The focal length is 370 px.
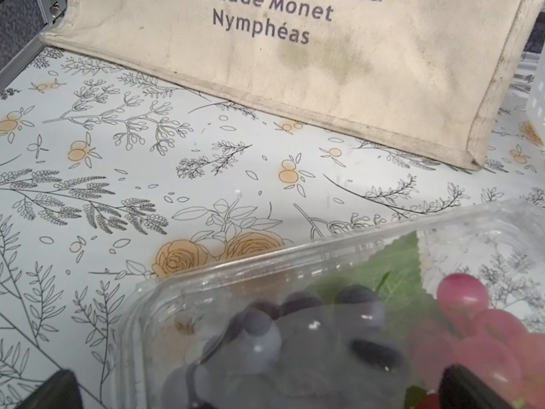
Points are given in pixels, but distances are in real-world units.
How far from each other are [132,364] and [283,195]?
12.0cm

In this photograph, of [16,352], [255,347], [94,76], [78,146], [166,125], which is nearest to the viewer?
[255,347]

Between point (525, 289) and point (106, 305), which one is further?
point (525, 289)

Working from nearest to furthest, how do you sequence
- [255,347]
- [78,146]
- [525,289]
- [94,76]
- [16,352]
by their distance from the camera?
[255,347]
[16,352]
[525,289]
[78,146]
[94,76]

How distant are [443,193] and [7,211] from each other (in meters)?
0.267

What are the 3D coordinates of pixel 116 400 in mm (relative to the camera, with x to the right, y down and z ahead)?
(-66, 76, 159)

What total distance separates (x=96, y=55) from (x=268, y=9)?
0.147 meters

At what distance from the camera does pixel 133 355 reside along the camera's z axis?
170 millimetres

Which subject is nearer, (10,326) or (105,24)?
(10,326)

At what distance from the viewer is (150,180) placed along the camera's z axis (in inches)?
9.03

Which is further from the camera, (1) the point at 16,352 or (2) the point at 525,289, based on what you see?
(2) the point at 525,289

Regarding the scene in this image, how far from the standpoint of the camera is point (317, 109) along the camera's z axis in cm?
27.7

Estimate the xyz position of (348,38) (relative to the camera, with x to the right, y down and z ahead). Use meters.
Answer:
(0.053, -0.111, 0.257)

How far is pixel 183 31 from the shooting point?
278 mm

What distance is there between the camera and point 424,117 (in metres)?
0.266

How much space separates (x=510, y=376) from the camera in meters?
0.114

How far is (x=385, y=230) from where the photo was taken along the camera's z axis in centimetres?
22.9

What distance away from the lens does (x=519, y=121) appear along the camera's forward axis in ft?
1.015

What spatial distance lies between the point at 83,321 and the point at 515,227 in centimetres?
25.2

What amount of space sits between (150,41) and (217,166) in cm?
12.6

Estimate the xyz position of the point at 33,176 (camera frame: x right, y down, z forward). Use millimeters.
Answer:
(-148, -17, 221)

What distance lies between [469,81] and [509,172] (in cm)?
6.9

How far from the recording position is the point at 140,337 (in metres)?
0.175
